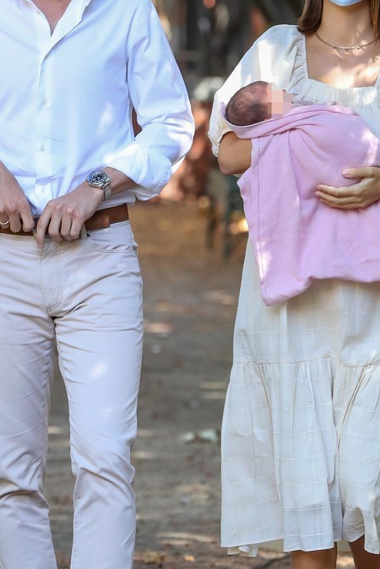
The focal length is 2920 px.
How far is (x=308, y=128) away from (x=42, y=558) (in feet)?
4.32

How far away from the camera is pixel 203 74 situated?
36137mm

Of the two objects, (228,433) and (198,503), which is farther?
(198,503)

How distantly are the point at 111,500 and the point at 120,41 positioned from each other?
1175 millimetres

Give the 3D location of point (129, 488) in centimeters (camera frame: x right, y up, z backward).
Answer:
(-15, -52, -740)

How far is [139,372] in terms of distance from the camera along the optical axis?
7409 mm

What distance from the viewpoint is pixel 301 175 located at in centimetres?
729

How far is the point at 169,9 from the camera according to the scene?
4569cm

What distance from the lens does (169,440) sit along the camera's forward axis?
47.4ft

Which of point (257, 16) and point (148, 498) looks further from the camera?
point (257, 16)

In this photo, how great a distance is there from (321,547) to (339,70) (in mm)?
1261

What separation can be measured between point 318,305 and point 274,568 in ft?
10.9

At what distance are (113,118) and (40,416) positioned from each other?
0.79 meters

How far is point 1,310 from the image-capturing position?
735cm

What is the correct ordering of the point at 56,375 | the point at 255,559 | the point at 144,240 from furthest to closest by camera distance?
the point at 144,240 > the point at 56,375 > the point at 255,559

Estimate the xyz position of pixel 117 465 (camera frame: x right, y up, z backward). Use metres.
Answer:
(-0.18, -0.45, -7.28)

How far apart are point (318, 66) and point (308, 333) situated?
2.37 feet

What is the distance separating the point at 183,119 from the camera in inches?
301

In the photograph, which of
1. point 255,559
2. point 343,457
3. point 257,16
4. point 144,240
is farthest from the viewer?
point 257,16

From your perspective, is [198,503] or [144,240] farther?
[144,240]

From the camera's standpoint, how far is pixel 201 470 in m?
13.2

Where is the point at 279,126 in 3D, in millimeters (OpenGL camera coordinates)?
(224, 395, -7309)

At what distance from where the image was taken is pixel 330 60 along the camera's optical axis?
298 inches
